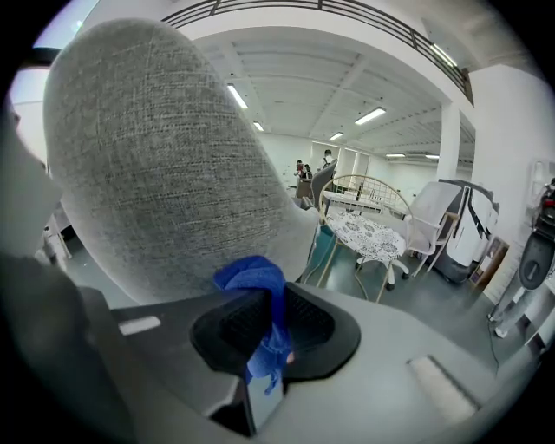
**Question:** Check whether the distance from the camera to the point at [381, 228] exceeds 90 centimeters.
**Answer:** No

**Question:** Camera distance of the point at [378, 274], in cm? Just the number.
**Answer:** 94.3

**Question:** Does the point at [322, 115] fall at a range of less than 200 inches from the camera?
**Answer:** Yes

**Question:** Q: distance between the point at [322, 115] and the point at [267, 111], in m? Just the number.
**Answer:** 1.749

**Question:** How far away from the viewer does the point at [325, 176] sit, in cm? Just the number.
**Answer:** 77.7

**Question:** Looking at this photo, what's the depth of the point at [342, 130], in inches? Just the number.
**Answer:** 157.5

